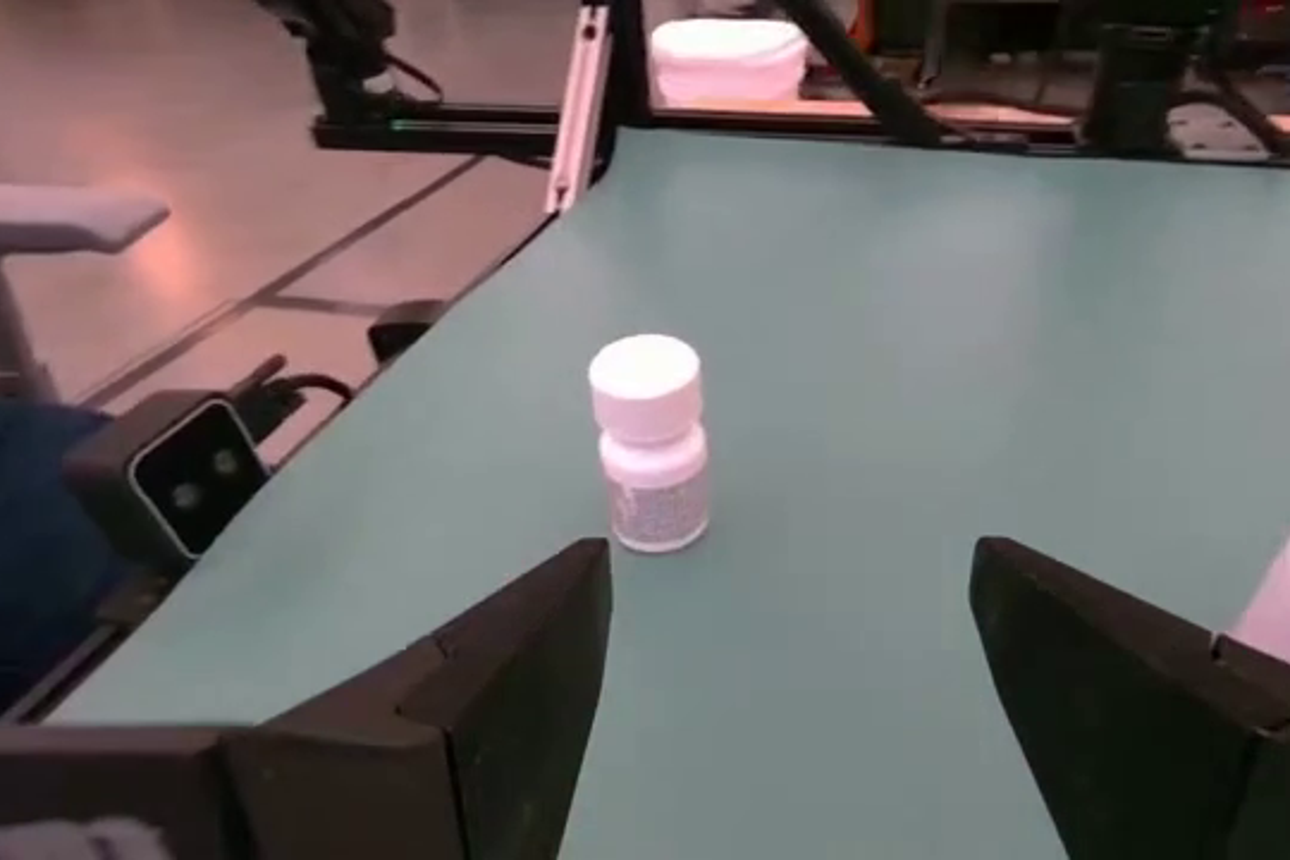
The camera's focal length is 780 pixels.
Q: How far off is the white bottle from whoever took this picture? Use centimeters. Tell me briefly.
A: Depth: 23.4 centimeters.
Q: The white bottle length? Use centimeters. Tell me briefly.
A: Probably 7.2 centimeters.
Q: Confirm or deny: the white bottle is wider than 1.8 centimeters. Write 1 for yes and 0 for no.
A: 1
